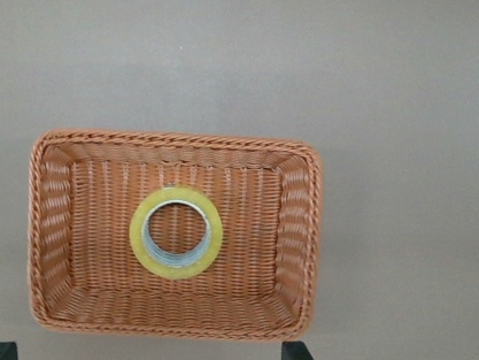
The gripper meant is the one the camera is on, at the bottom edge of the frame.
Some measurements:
Question: Determine whether the brown basket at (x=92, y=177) is positioned to the right of the gripper in the frame. (Y/N)
Answer: N

Question: Along the approach direction, how far must the gripper still advance to reach the brown basket? (in millimeters) Roughly is fine. Leave out the unit.
Answer: 419

Question: According to the camera on the gripper, do we move up or down to point at the brown basket?
Answer: up

